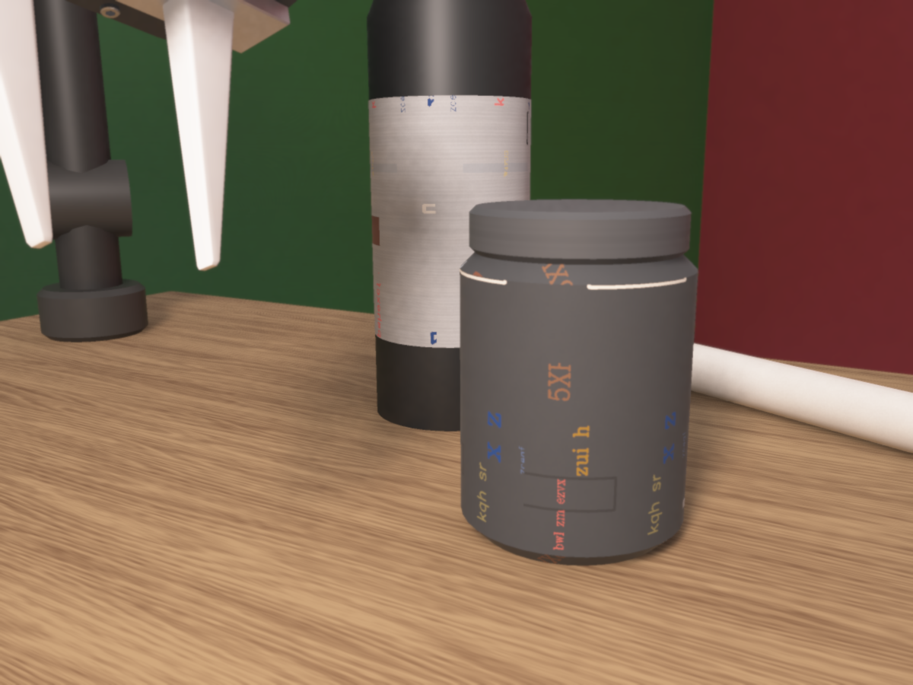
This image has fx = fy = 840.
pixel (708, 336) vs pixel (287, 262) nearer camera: pixel (287, 262)
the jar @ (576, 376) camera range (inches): 9.5
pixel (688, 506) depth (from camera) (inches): 12.0
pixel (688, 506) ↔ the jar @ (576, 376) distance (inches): 3.7
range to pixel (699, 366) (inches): 17.0
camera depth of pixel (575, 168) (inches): 123.9
